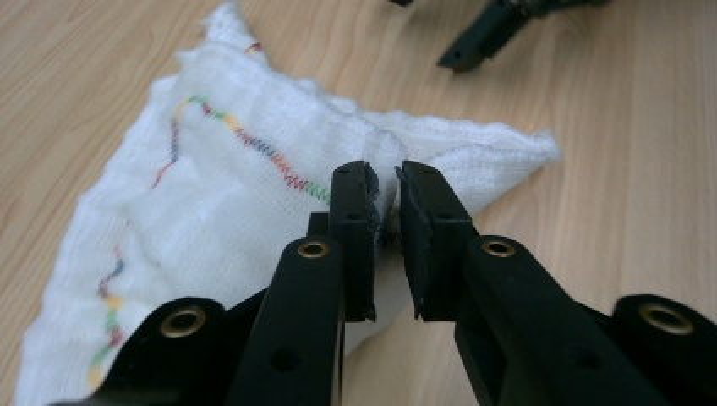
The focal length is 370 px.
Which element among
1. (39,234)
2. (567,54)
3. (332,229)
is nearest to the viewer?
(332,229)

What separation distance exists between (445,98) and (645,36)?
0.394ft

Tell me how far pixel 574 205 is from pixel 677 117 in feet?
0.249

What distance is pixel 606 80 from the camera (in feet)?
0.618

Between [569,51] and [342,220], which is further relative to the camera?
[569,51]

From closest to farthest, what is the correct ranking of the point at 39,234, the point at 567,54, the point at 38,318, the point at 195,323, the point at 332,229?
the point at 195,323 → the point at 332,229 → the point at 38,318 → the point at 39,234 → the point at 567,54

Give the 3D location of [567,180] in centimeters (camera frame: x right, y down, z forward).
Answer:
(9.5, -1.0, 16.5)

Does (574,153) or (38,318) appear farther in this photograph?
(574,153)

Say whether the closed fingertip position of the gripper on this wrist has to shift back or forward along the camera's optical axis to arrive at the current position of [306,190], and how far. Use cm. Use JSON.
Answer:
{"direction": "forward", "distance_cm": 2.9}

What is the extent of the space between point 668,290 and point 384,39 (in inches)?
7.05

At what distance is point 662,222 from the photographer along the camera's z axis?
154 mm

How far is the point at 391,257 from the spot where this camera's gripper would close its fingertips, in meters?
0.023

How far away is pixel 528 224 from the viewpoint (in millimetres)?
157

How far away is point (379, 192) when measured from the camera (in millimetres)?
130

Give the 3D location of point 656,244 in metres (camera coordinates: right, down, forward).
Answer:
(0.124, 0.017, 0.150)

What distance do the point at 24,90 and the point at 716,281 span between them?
1.153 feet

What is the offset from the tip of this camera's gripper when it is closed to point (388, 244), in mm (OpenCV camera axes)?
(0, 8, 18)

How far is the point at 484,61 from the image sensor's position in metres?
0.198

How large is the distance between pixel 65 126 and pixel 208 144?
96 millimetres

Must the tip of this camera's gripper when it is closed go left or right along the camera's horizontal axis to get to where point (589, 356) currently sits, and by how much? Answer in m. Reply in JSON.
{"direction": "right", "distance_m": 0.022}

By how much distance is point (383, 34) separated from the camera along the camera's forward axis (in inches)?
8.32

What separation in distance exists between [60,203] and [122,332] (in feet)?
0.289

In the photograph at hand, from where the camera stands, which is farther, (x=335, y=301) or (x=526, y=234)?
(x=526, y=234)

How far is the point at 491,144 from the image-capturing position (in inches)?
6.59

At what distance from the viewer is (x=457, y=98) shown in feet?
0.617

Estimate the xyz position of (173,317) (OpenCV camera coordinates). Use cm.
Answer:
(-3.0, 1.9, 6.0)

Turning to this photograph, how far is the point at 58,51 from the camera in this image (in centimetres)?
22.1
